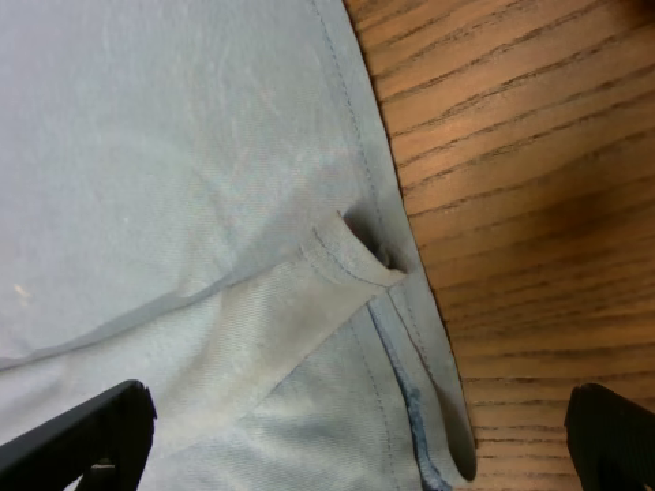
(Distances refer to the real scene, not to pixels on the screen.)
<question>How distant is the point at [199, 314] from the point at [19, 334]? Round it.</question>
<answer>Approximately 11 centimetres</answer>
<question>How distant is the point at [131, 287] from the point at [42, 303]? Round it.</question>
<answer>Approximately 6 centimetres</answer>
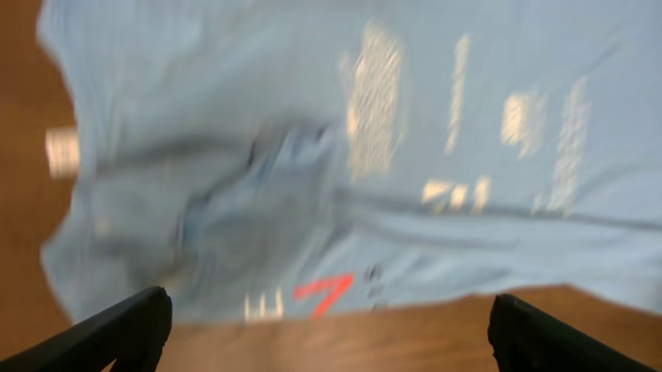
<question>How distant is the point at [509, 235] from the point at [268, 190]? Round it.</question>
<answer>Approximately 24 centimetres</answer>
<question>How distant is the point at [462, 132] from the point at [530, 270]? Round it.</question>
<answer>Approximately 16 centimetres</answer>
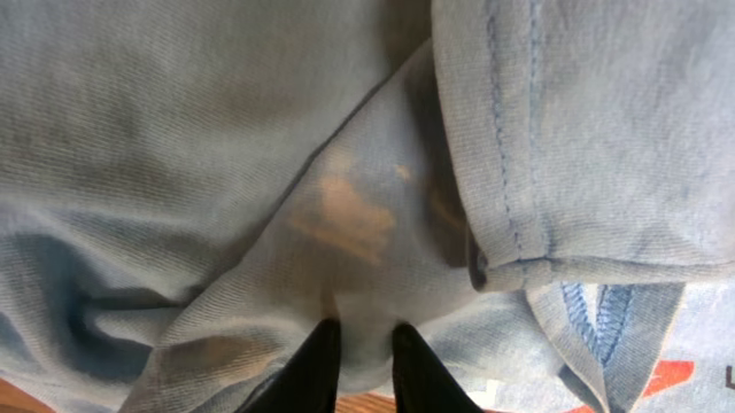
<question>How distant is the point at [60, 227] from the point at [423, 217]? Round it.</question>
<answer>Approximately 9 centimetres</answer>
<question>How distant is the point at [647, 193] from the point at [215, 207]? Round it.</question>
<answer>Approximately 9 centimetres</answer>
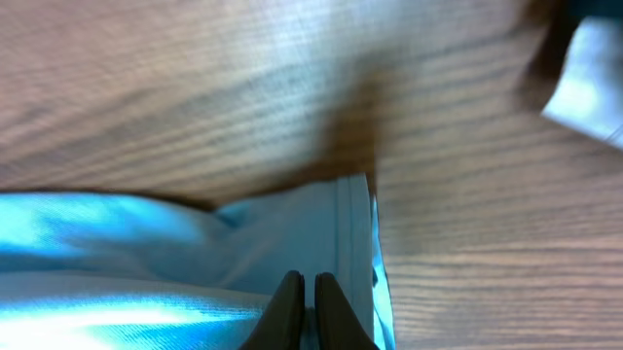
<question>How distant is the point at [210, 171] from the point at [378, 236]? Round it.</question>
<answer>Approximately 11 centimetres</answer>
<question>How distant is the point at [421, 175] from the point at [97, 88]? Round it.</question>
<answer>Approximately 19 centimetres</answer>
